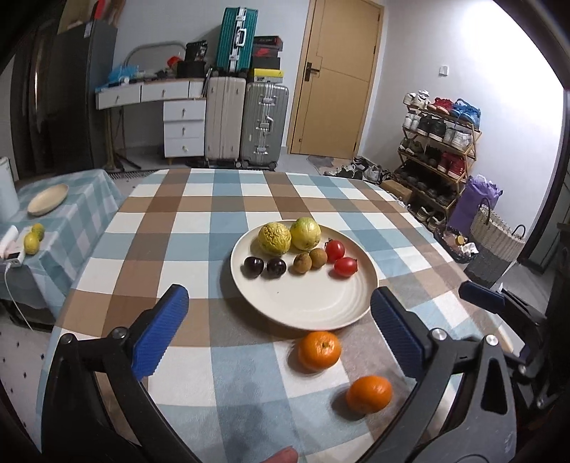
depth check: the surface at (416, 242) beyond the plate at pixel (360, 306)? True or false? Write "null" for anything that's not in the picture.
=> True.
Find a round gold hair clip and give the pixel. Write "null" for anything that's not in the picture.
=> null
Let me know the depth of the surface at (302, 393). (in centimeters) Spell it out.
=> Twenty-one centimetres.
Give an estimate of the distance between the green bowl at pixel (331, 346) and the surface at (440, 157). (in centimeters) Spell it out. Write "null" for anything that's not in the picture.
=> null
